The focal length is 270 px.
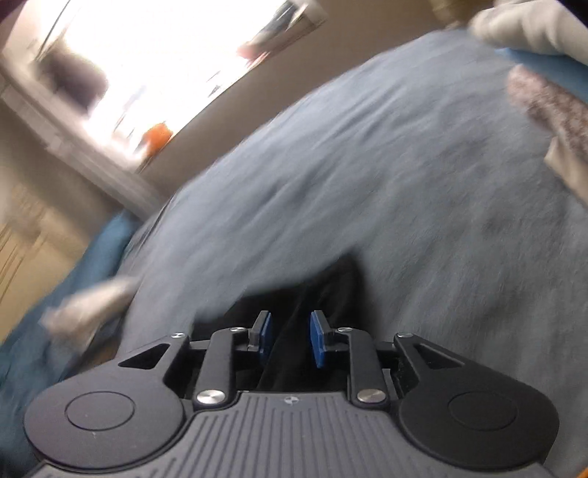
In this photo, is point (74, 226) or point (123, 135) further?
point (123, 135)

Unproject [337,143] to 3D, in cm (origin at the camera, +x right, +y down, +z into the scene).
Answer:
(7.1, -17.1, 39.9)

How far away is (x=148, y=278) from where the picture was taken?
598 millimetres

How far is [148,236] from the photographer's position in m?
0.835

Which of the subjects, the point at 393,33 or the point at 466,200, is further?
the point at 393,33

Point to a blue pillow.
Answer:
[54,294]

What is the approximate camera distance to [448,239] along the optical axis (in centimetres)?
20.0

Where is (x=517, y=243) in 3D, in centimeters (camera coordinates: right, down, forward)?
(17.1, -0.8, 15.6)

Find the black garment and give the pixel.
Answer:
(304, 308)

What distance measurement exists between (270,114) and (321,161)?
1.065 m

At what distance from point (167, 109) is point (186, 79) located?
266 mm

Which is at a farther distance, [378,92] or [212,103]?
[212,103]

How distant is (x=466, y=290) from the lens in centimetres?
16.9

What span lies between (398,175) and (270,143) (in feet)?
1.261

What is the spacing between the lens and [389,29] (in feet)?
2.814

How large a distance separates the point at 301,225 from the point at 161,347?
27.5cm

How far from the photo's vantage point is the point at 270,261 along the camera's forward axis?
33.5 cm

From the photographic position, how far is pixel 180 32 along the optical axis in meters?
1.299
